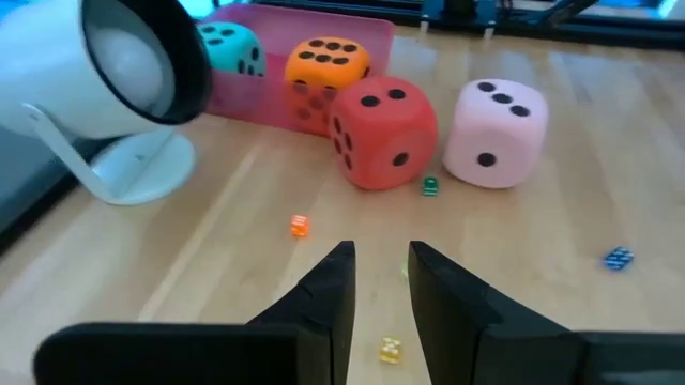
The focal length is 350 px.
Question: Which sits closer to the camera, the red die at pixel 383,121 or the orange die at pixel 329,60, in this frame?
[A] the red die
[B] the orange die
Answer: A

